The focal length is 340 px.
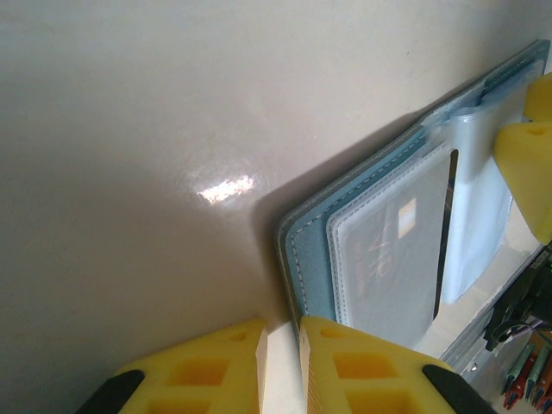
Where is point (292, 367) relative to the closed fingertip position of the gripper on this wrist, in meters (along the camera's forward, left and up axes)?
(0.018, -0.004, -0.019)

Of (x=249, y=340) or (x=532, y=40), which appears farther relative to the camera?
(x=532, y=40)

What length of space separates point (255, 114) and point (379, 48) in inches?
1.57

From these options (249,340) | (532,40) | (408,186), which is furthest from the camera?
(532,40)

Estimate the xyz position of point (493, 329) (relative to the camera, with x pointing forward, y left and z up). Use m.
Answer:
(0.336, -0.218, -0.123)

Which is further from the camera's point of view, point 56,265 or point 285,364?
point 285,364

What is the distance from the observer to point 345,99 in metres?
0.08

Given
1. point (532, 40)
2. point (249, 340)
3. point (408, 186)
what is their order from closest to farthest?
point (249, 340)
point (408, 186)
point (532, 40)

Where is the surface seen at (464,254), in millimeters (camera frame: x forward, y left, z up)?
(155, -86, -22)

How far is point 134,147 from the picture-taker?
0.179ft

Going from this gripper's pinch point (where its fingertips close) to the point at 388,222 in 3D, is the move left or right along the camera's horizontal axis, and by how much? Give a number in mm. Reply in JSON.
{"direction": "right", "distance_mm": 31}

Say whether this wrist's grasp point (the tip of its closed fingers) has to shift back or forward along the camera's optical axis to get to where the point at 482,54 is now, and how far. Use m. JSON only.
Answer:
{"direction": "forward", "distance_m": 0.027}

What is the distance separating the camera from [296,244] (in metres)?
0.08

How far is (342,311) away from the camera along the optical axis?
10.3 centimetres

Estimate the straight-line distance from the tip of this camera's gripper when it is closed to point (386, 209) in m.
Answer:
0.04

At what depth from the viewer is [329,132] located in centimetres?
8.3

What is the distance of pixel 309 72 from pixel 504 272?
310 millimetres

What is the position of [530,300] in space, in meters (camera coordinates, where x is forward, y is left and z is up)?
(0.365, -0.277, -0.102)

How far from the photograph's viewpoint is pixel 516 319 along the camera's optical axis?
0.35 m

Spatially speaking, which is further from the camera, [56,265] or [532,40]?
[532,40]

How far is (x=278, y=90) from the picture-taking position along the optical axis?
0.07m

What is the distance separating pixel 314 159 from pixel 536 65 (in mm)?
138

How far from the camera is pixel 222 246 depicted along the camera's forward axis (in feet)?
0.24

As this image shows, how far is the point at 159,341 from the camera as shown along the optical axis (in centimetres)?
7.3

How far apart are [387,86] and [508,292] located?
349 millimetres

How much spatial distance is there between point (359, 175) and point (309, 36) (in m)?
0.04

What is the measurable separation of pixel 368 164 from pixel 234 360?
0.06 metres
